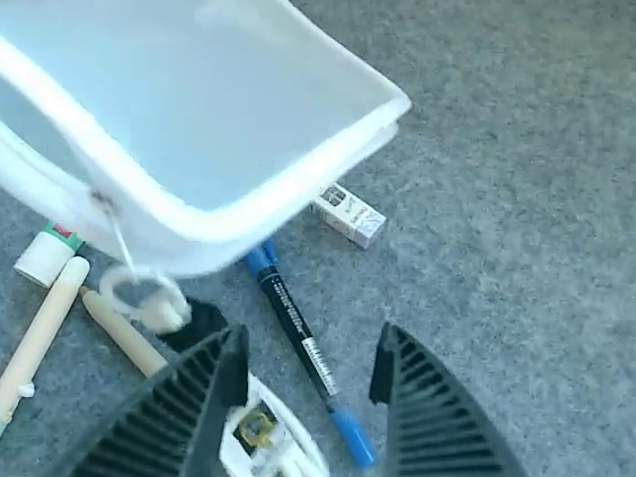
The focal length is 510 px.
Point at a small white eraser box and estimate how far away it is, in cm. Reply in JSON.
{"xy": [349, 213], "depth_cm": 25.3}
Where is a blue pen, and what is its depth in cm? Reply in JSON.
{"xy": [303, 347], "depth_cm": 22.9}
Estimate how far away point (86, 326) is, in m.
0.24
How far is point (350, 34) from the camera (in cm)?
32.7
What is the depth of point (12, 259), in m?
0.26
